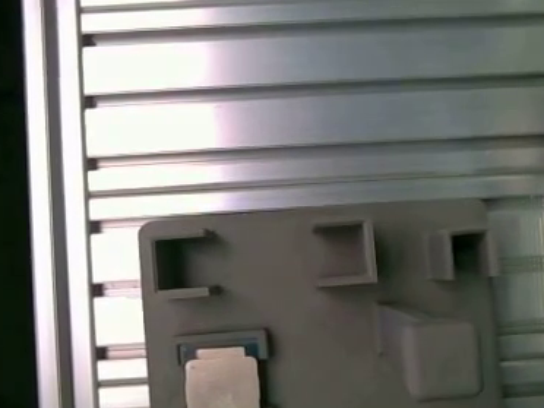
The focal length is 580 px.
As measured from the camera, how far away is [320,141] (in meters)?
0.372

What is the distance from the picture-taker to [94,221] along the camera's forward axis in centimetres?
37.5

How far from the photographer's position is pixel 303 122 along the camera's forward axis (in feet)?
1.225

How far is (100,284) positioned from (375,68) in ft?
0.729

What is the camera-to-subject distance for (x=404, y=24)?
37.7 cm

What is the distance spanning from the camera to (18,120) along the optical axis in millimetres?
1242

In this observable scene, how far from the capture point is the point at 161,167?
37.5cm

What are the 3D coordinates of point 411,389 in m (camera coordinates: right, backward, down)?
(0.054, -0.216, 0.071)

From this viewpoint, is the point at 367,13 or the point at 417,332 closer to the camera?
the point at 417,332

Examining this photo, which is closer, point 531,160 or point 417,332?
point 417,332

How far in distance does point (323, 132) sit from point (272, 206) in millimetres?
57

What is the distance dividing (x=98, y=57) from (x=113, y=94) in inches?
1.00

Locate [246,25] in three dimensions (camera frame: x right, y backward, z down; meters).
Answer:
(-0.016, -0.381, -0.113)

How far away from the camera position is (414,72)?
373 millimetres

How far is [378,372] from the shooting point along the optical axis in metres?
0.349

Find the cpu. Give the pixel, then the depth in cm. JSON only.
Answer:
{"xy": [223, 386], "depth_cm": 33.6}

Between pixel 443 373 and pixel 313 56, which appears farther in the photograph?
pixel 313 56

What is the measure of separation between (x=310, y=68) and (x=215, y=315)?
167 millimetres
